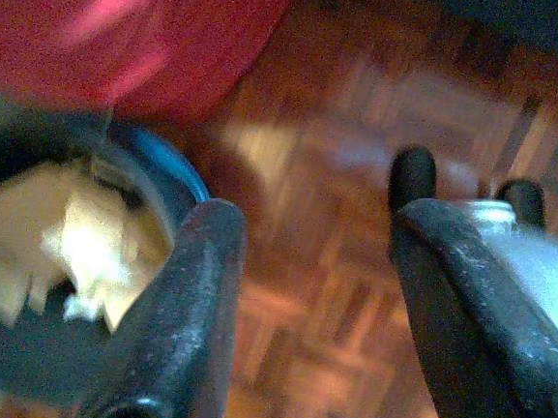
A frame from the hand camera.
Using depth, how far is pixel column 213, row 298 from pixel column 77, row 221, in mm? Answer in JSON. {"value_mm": 470}
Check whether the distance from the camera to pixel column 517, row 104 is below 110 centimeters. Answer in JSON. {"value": true}
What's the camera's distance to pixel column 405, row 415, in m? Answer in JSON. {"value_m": 0.700}
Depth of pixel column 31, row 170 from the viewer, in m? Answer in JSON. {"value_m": 0.451}
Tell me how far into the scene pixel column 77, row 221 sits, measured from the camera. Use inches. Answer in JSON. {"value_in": 18.7}
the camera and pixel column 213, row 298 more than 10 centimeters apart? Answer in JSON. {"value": false}
